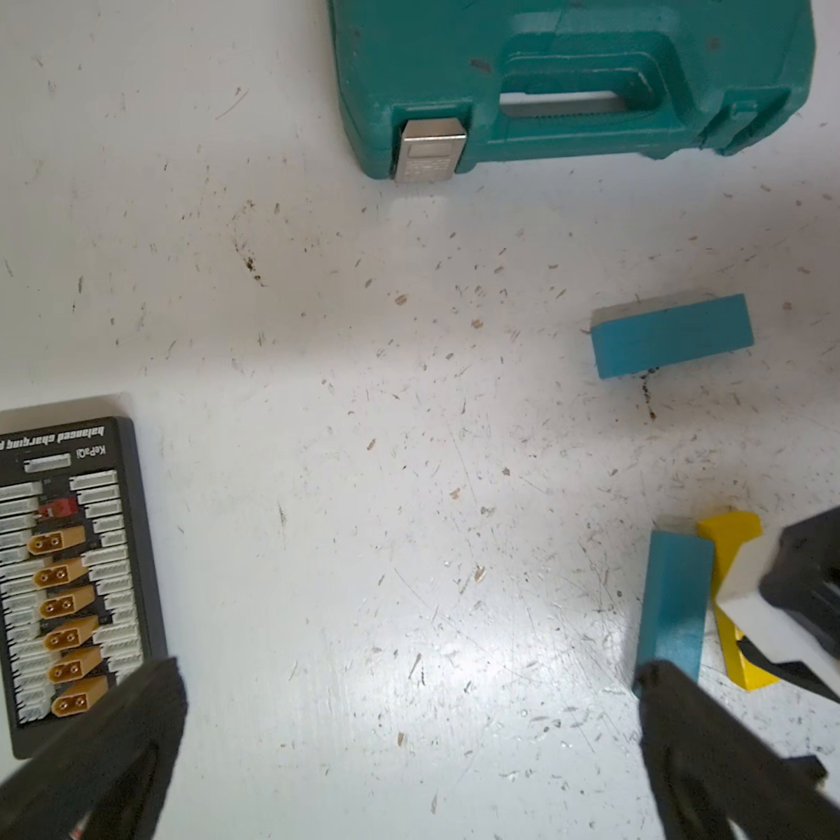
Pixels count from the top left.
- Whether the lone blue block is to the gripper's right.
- yep
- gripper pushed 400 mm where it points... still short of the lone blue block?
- nope
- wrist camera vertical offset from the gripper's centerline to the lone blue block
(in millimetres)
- up by 6 mm
